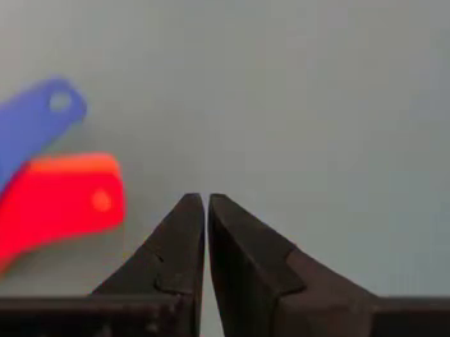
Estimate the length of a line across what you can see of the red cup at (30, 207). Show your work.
Real size: about 3.6 cm
Endpoints: (15, 173), (47, 243)
Apparent size = sqrt((47 - 15)^2 + (243 - 173)^2) = 77 px
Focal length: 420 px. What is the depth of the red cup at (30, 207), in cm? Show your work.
Distance from the camera = focal length * real size / apparent size = 420 * 3.6 / 77 = 19.6 cm
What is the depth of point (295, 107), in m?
0.242
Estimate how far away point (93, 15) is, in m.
0.262
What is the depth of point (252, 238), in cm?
7.8
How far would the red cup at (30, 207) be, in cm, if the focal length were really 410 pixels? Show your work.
Distance from the camera = focal length * real size / apparent size = 410 * 3.6 / 77 = 19.2 cm
